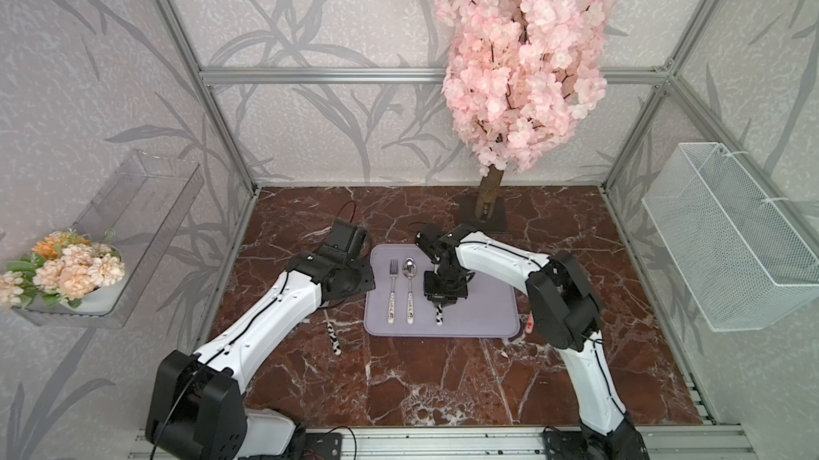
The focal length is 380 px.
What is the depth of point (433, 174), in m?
1.249
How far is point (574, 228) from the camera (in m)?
1.128
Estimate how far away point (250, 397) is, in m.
0.826
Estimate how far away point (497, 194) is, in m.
1.053
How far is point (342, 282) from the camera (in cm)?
63.2
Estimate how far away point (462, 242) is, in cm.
71.3
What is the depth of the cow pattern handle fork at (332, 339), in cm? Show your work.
Edge pixels: (326, 321), (339, 357)
Physical span ≈ 9.1 cm
Apparent span = √((339 - 326)² + (357 - 321)²) = 38 px
Distance = focal length × physical span / apparent span = 380 × 9.1 / 38 = 91.0 cm
